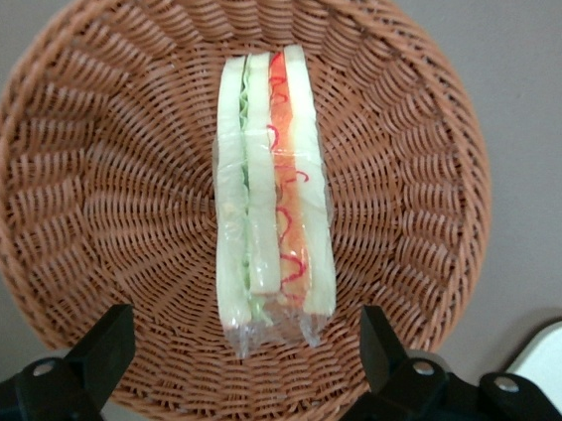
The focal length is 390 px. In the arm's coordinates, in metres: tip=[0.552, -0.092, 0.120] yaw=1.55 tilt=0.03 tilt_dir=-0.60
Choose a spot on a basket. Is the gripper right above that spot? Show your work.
Basket: pixel (100, 195)
Going straight down, the gripper lands at: (250, 311)
Error right in the picture ≈ -0.111 m
Error up in the picture ≈ 0.030 m
Picture right, in the arm's axes = (cos(yaw), sin(yaw)) = (cos(1.55), sin(1.55)) = (0.021, 1.000)
Picture up, in the arm's axes = (-sin(yaw), cos(yaw)) = (-1.000, 0.021)
Move = error right × picture right + error up × picture up = -0.111 × (0.021, 1.000) + 0.030 × (-1.000, 0.021) = (-0.032, -0.110) m
New position = tip + move = (0.552, -0.092) + (-0.032, -0.110) = (0.520, -0.202) m
Length of the move = √((-0.032)² + (-0.110)²) = 0.115 m
Lined up (within 0.02 m)? 0.115 ≥ 0.02, so no
